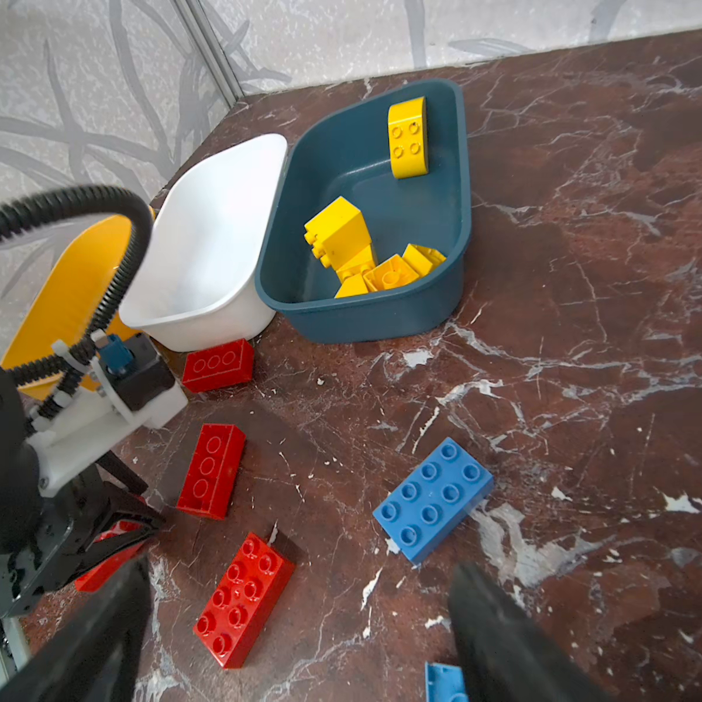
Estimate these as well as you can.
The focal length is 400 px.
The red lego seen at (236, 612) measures 3.5 centimeters across.
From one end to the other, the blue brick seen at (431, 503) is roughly 6.2 centimeters.
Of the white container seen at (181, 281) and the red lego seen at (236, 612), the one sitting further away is the white container.
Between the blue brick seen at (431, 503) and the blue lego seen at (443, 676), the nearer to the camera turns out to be the blue lego.
